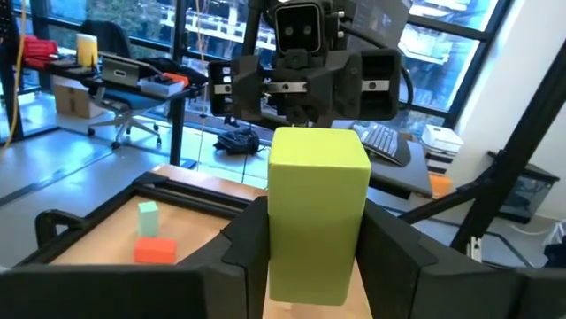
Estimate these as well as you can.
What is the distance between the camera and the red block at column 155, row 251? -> 18.8in
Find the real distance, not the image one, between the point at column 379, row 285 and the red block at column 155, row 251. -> 19.0in
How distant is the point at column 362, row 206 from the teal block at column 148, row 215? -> 20.4in
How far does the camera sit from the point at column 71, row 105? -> 118.2in
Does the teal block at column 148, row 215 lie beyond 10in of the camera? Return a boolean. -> True
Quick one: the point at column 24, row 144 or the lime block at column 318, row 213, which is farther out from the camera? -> The point at column 24, row 144
